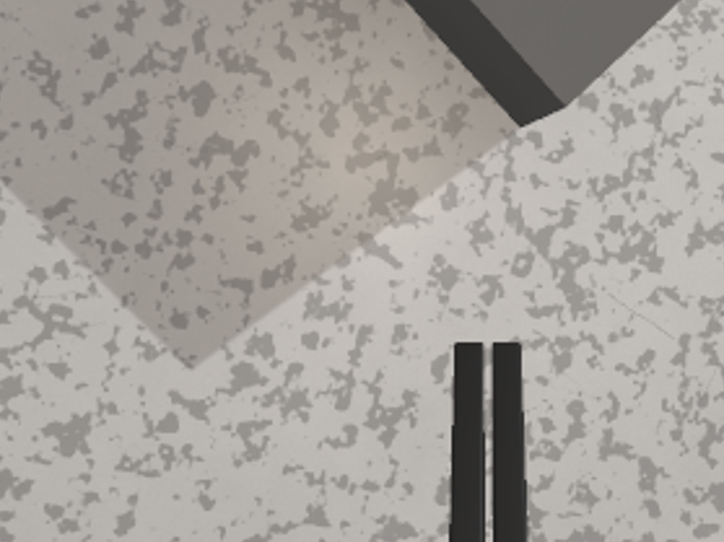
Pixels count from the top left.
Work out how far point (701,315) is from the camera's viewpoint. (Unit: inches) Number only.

9.9

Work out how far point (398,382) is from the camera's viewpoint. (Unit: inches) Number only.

9.9

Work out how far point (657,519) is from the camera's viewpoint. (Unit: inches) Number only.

10.1

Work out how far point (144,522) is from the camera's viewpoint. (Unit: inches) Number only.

10.0

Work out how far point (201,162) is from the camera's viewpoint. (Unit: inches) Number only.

9.7

